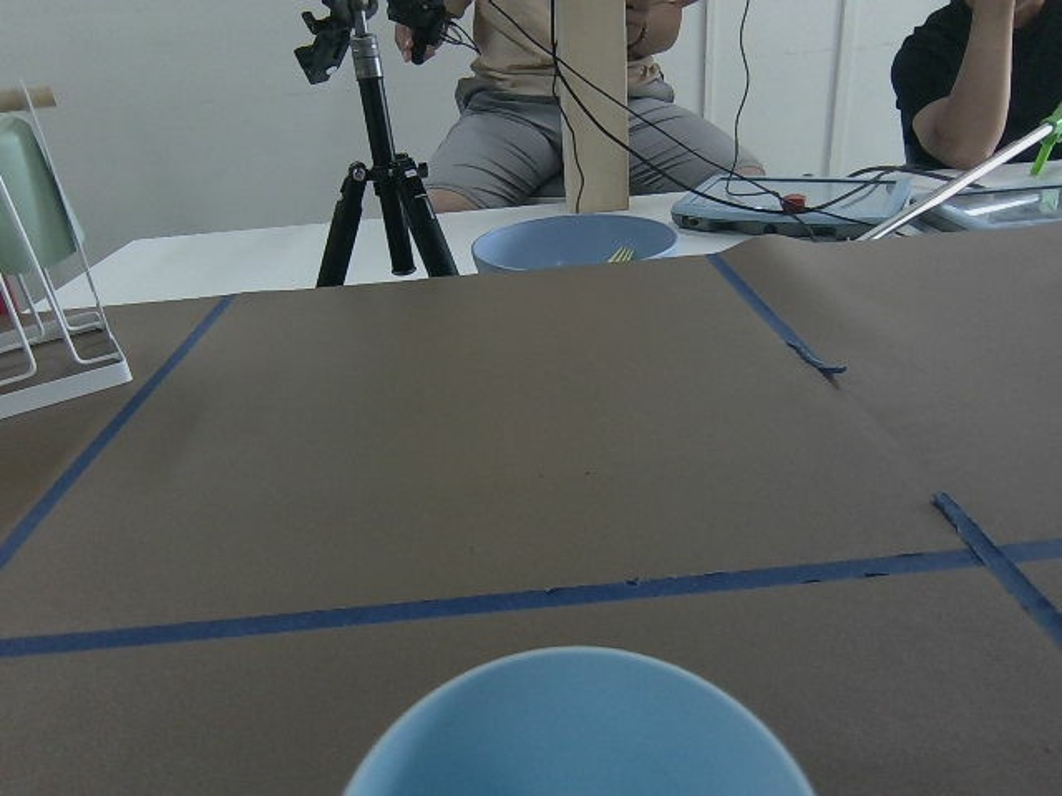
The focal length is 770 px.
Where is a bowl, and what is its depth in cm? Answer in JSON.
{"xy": [555, 241], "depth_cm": 81.0}
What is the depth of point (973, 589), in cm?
27.7
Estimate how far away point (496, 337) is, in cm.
52.0
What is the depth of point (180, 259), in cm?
113.8
